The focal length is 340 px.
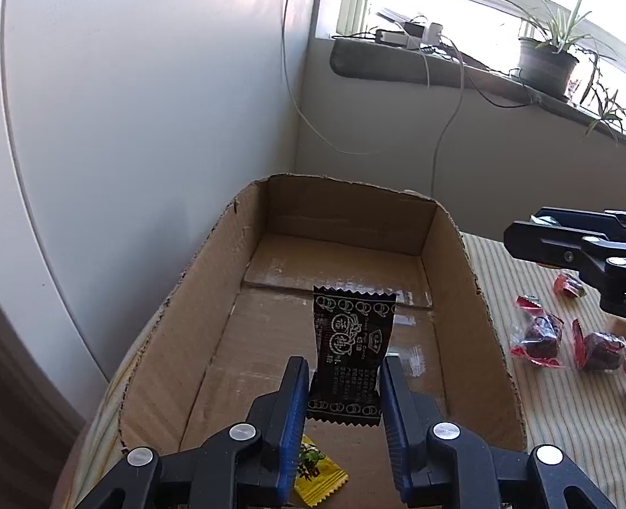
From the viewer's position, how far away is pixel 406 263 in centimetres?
31.2

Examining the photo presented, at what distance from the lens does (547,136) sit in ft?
1.88

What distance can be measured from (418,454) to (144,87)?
0.819 ft

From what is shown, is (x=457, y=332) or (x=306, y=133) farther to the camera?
(x=306, y=133)

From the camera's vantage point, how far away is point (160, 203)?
0.26 metres

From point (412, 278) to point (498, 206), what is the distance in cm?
52.3

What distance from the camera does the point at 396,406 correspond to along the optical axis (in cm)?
8.4

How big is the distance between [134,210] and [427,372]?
0.24 metres

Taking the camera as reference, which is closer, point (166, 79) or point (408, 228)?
point (166, 79)

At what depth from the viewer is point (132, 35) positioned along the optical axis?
162 mm

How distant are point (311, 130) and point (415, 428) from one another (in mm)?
688

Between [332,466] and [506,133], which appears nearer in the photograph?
[332,466]

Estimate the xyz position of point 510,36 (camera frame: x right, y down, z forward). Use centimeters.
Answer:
(78.9, -93.3, 104.0)

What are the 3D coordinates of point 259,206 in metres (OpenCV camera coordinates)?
(-0.048, -0.043, 0.304)

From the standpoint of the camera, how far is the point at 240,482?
6.2cm

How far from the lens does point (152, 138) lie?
22.5cm

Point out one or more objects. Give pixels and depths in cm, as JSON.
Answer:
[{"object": "white panel", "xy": [128, 103], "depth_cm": 18.4}, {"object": "potted plant", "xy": [546, 58], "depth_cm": 51.1}, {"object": "yellow candy", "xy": [320, 474], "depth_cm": 14.7}, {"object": "open cardboard box", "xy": [217, 265], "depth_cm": 22.4}, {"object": "black candy wrapper", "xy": [351, 354], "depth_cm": 10.9}]

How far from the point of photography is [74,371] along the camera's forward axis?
0.533ft
